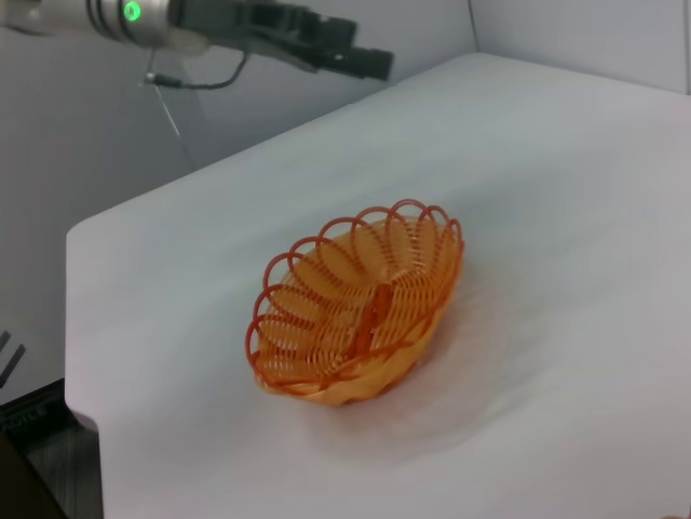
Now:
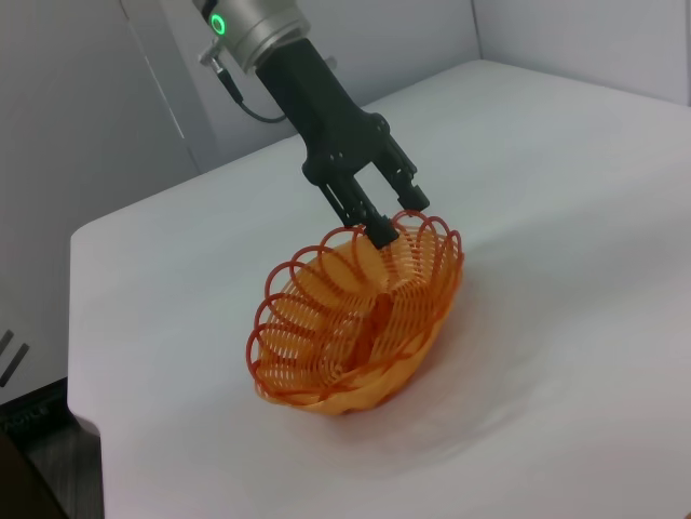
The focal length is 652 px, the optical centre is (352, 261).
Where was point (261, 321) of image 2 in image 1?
[260, 312]
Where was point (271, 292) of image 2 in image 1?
[270, 283]
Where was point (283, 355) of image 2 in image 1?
[282, 346]
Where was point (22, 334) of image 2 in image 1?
[19, 335]
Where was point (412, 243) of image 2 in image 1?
[412, 233]
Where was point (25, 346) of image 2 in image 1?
[22, 347]
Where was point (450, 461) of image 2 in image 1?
[453, 450]
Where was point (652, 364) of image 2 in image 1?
[656, 350]
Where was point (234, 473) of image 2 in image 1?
[234, 465]
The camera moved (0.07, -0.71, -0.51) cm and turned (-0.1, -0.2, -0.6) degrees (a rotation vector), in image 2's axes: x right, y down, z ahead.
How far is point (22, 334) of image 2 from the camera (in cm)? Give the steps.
Same point in image 1: (19, 335)
Lens distortion: small
Without the rotation = (19, 335) rotated by (0.1, 0.2, 0.6) degrees = (21, 330)
Parallax in y = 330 − 334 = -4 px, too small to triangulate
Estimated depth ≈ 113.1 cm
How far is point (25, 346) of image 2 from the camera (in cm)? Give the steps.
Same point in image 1: (22, 347)
Lens distortion: small
Without the rotation = (22, 347) rotated by (0.1, 0.2, 0.6) degrees = (24, 342)
Parallax in y = 342 − 346 = -4 px, too small to triangulate
Estimated depth ≈ 114.3 cm
